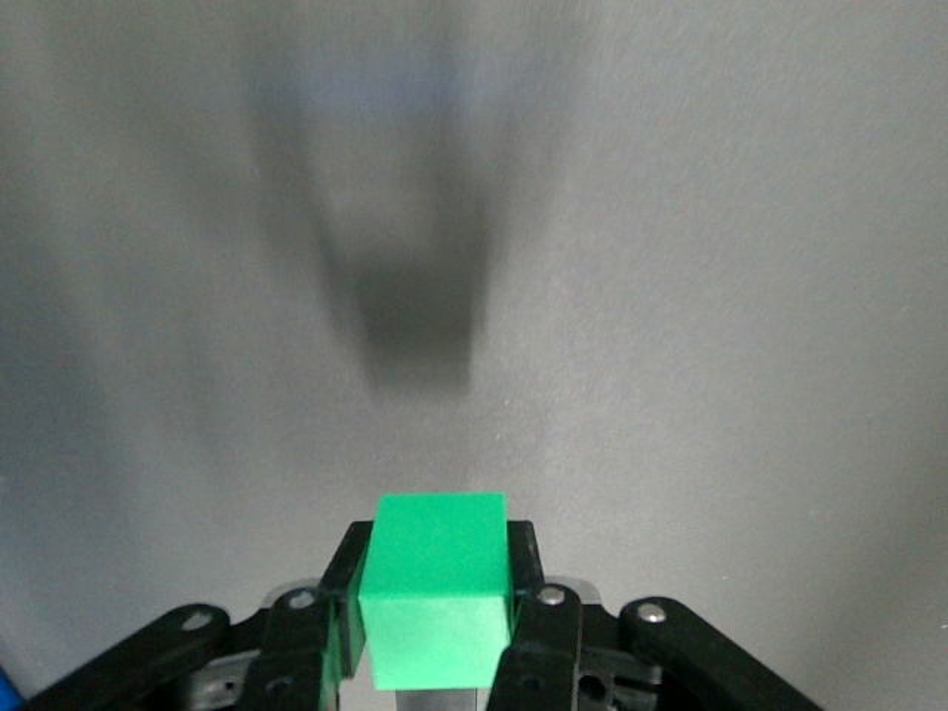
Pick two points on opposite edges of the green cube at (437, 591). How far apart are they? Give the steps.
Physical span ≈ 3.3 cm
Opposite edges: (360, 591), (510, 591)
Apparent span = 510 - 360 = 150 px
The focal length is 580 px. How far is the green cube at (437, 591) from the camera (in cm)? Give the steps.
Distance from the camera = focal length · physical span / apparent span = 580 · 3.3 / 150 = 12.8 cm
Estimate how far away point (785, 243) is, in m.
0.175
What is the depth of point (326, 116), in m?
0.159
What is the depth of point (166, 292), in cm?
18.7
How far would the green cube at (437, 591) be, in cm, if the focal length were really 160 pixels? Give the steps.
Distance from the camera = focal length · physical span / apparent span = 160 · 3.3 / 150 = 3.5 cm
